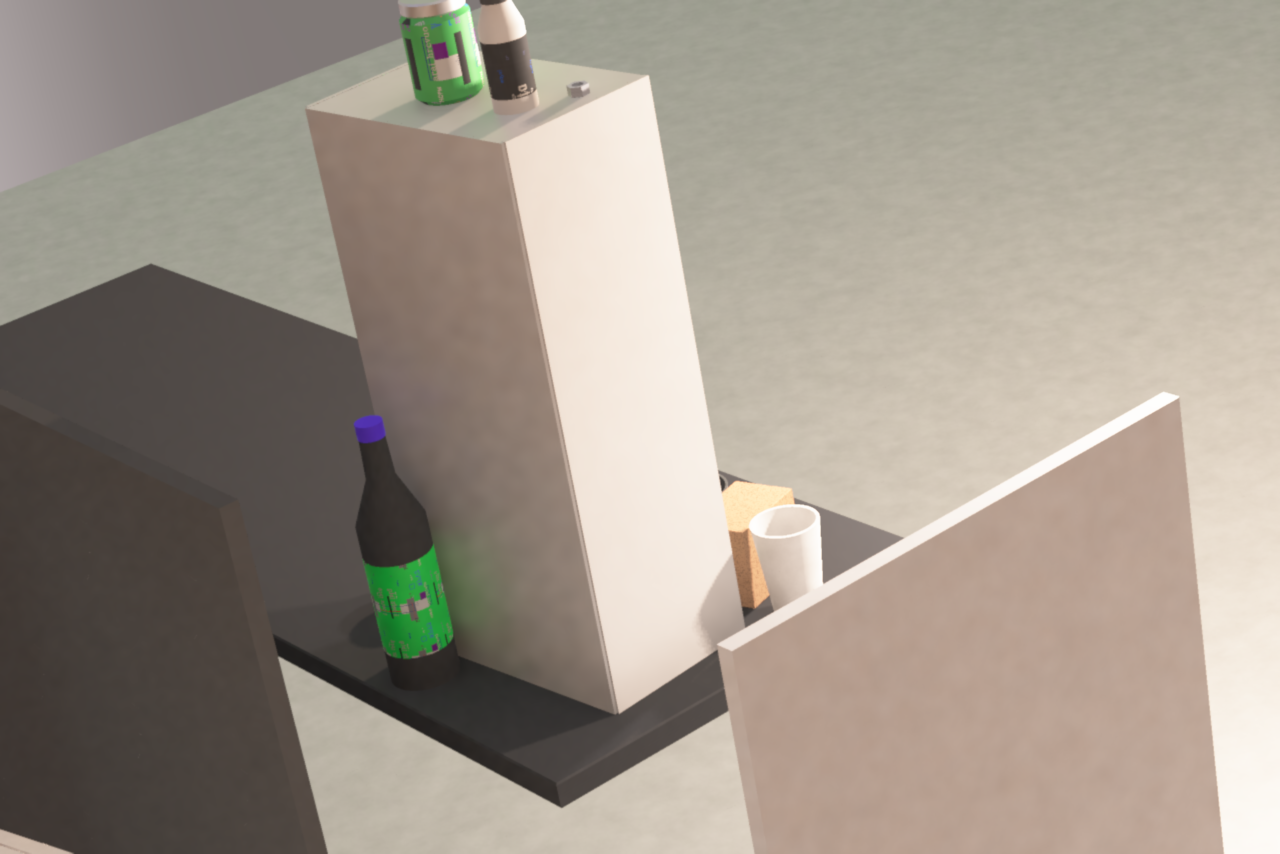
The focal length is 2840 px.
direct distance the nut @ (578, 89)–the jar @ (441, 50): 0.5 feet
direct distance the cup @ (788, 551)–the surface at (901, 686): 1.4 feet
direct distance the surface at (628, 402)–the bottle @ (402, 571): 1.1 feet
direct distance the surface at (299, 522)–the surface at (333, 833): 3.1 feet
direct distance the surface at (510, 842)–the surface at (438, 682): 3.9 feet
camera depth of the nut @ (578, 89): 9.0 feet
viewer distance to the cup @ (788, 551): 9.7 feet
